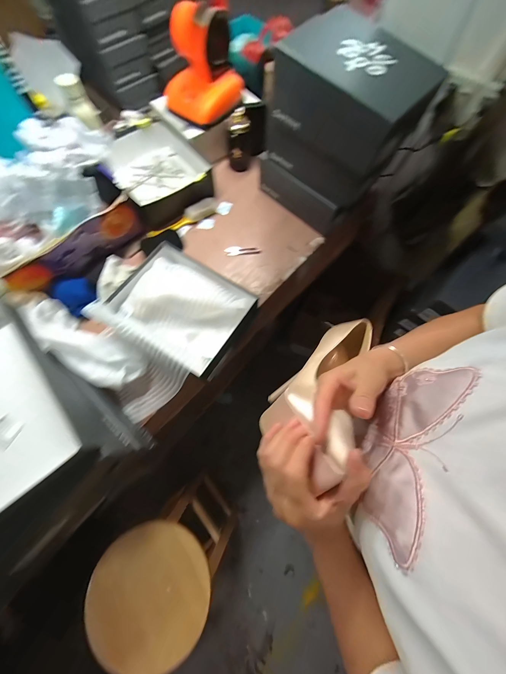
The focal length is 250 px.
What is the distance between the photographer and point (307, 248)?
2.577 feet

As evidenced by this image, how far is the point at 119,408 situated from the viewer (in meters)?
0.568

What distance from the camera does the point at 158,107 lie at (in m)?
0.805

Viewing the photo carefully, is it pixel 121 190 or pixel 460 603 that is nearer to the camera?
pixel 460 603

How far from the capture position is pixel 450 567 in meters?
0.176

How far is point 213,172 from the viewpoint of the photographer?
801 millimetres

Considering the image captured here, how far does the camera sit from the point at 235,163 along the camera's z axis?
857 mm

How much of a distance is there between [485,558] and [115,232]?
859mm

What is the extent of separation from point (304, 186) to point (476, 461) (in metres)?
0.732

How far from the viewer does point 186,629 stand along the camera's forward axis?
1.757 ft

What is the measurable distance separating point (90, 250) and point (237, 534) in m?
1.313

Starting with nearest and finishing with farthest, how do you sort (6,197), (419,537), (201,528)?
1. (419,537)
2. (6,197)
3. (201,528)

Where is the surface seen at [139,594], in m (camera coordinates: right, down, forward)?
(-0.255, 0.579, 0.564)

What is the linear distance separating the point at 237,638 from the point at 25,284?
142.6 centimetres

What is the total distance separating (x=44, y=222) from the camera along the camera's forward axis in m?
0.624

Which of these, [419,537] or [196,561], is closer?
[419,537]

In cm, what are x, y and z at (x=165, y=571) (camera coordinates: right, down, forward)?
(-20.3, 54.4, 58.3)

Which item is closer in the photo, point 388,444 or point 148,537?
point 388,444

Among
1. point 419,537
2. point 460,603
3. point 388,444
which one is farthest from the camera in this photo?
point 388,444

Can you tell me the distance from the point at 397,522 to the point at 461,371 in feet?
0.494

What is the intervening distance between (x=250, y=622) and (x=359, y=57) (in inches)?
70.97

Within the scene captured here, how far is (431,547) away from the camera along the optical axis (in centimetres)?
19.0

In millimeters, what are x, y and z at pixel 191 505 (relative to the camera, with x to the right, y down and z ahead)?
(-216, 596, 888)
